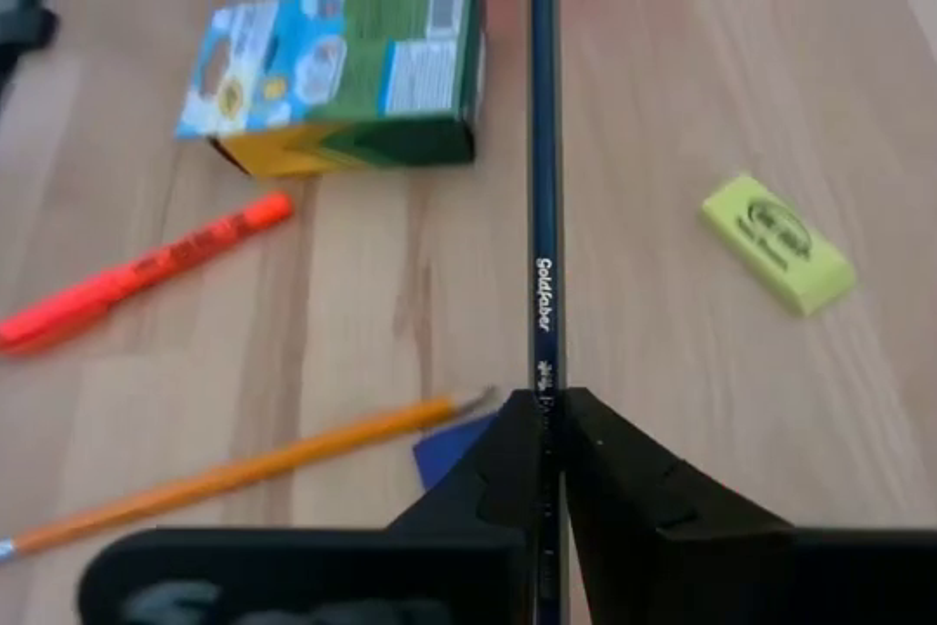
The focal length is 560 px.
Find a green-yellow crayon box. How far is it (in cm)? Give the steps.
Location: (337, 84)
Opposite edges: (190, 88), (481, 88)
Size in pixels = 481 - 190 = 291 px
Physical size: about 11.9 cm
Distance = focal length * physical size / size in pixels = 560 * 11.9 / 291 = 22.9 cm
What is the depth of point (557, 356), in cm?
10.8
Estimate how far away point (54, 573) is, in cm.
18.8
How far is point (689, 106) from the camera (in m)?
0.211
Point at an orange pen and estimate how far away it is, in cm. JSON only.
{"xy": [70, 309], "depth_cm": 21.9}
